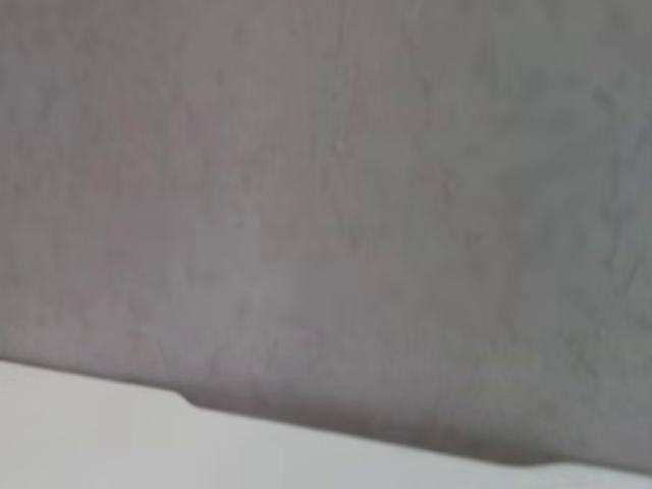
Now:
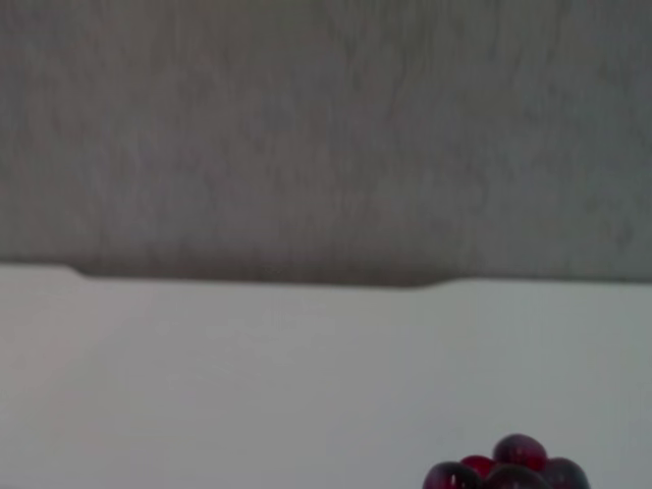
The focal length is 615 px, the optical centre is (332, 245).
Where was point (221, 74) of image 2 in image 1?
[350, 241]
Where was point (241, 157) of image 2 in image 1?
[357, 315]
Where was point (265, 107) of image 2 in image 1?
[386, 274]
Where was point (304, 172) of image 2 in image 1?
[414, 336]
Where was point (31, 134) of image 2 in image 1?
[170, 271]
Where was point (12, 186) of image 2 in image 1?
[143, 313]
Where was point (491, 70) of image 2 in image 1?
[610, 270]
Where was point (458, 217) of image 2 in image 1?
[566, 401]
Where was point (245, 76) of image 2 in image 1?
[371, 245]
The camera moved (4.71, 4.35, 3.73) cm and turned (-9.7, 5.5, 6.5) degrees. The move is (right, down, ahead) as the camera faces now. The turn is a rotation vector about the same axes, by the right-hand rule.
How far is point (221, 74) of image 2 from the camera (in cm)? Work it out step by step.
In image 1: (350, 241)
Lens distortion: small
Corrected for the turn = (350, 241) rotated by (9.7, -5.5, -6.5) degrees = (284, 137)
Shift in x = 284 − 221 = 63 px
Pixels from centre = 284 − 332 = -48 px
Depth = (focal length × move right − pixels from centre × move ahead) ÷ shift = (615 × 4.71 − (-48) × 3.73) ÷ 63 = (2896.65 − (-179.04)) ÷ 63 = 3075.69 ÷ 63 = 48.8 cm
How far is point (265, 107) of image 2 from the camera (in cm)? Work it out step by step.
In image 1: (386, 274)
Lens distortion: small
Corrected for the turn = (386, 274) rotated by (9.7, -5.5, -6.5) degrees = (324, 167)
Shift in y = 167 − 107 = 60 px
Pixels from centre = 167 − 245 = -78 px
Depth = (focal length × move down − pixels from centre × move ahead) ÷ shift = (615 × 4.35 − (-78) × 3.73) ÷ 60 = (2675.25 − (-290.94)) ÷ 60 = 2966.19 ÷ 60 = 49.4 cm
